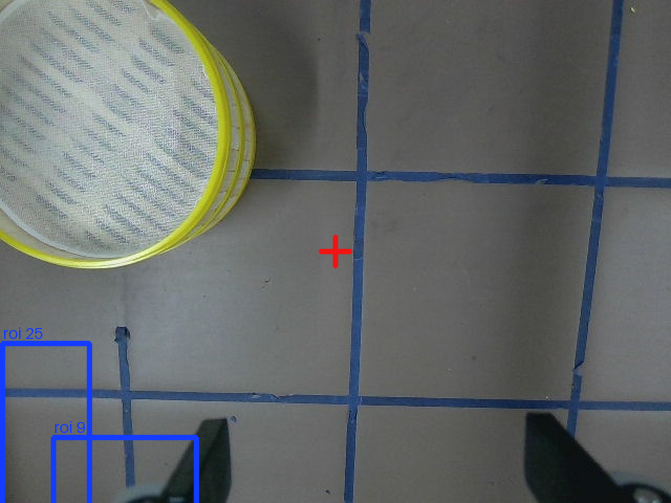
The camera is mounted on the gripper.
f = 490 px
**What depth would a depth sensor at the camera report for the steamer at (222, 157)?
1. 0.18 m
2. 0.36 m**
2. 0.36 m

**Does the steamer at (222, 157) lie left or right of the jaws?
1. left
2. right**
1. left

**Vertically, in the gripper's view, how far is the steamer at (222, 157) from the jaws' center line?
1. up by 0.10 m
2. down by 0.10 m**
1. up by 0.10 m

